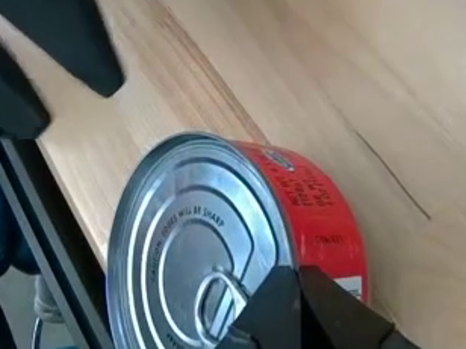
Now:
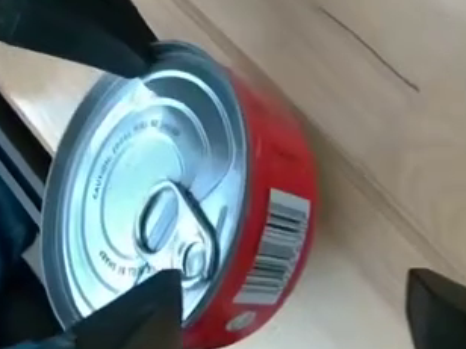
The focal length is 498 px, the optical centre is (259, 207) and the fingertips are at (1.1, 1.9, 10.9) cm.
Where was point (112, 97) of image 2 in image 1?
[157, 176]
